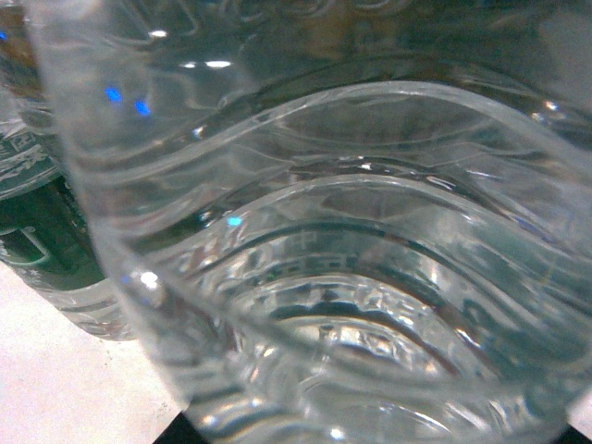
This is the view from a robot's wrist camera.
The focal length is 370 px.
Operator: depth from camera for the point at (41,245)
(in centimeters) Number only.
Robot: 14.2
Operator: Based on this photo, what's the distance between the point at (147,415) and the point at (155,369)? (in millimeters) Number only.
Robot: 22
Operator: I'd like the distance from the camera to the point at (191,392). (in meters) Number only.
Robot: 0.180
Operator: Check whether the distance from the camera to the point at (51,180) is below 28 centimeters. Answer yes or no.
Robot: Yes.
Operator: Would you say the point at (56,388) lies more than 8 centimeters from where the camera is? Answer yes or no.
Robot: Yes.
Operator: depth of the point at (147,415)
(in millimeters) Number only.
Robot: 186
